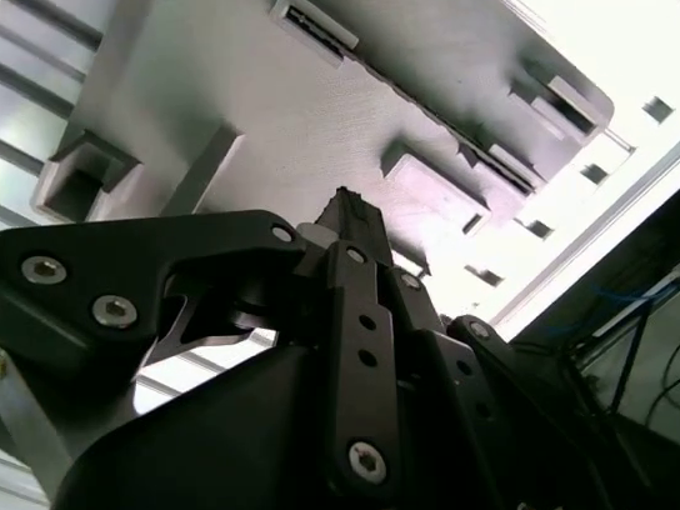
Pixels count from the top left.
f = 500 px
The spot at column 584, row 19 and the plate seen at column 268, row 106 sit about 14.7 centimetres from each other.
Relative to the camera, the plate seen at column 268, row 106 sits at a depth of 23.5 centimetres.
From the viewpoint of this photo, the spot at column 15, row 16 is 21.9 centimetres away.
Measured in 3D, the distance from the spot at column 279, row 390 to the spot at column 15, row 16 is 23.7 centimetres.
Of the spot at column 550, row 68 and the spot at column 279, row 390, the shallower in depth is the spot at column 279, row 390.
